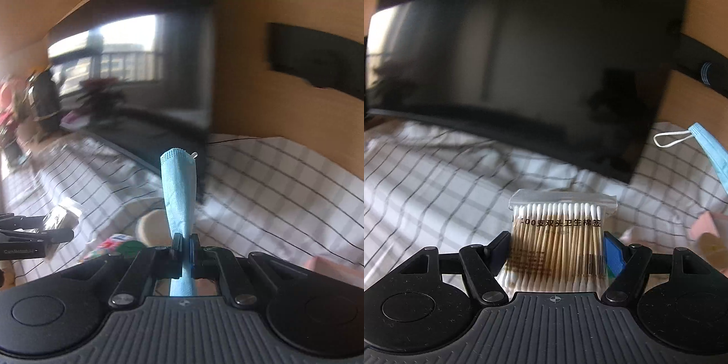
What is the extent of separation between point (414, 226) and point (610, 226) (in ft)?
1.183

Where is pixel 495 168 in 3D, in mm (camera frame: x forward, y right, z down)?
(425, -106, -29)

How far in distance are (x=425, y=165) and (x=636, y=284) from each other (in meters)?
0.407

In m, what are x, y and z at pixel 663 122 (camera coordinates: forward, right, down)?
(0.399, 0.260, -0.134)

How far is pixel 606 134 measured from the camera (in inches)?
12.82

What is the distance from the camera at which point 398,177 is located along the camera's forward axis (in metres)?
0.339

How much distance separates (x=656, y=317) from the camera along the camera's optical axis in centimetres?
4.7

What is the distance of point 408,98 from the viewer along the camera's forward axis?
389mm

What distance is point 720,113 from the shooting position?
329mm

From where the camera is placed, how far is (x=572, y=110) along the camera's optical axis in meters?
0.323

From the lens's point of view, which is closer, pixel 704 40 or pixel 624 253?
pixel 624 253

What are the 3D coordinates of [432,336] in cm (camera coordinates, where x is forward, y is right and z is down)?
(4.0, -3.2, 4.3)

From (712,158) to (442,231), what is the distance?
38.3cm

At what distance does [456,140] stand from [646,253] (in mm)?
439

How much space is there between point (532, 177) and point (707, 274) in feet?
1.266

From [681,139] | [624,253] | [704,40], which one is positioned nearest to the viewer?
[624,253]

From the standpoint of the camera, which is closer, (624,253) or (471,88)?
(624,253)

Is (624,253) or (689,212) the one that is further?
(689,212)

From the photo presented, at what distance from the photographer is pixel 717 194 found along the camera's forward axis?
0.395 metres

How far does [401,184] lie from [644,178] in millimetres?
497

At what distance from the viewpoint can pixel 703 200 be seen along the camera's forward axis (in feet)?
1.354

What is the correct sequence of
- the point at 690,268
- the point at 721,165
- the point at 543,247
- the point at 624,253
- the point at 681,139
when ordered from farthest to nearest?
the point at 681,139, the point at 721,165, the point at 543,247, the point at 624,253, the point at 690,268

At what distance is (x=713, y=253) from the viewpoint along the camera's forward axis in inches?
9.32
